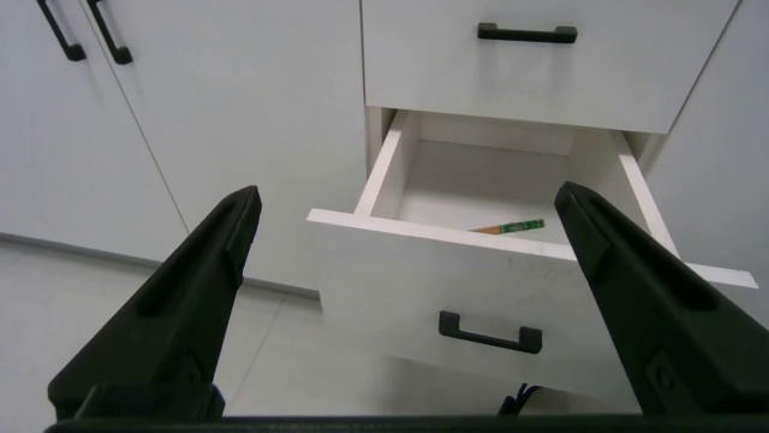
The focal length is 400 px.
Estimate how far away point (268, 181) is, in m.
0.65
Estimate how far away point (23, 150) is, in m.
0.74
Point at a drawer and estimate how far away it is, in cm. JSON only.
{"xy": [609, 79], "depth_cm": 44.3}
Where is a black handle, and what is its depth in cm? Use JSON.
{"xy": [530, 336], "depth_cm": 39.0}
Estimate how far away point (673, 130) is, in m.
0.47
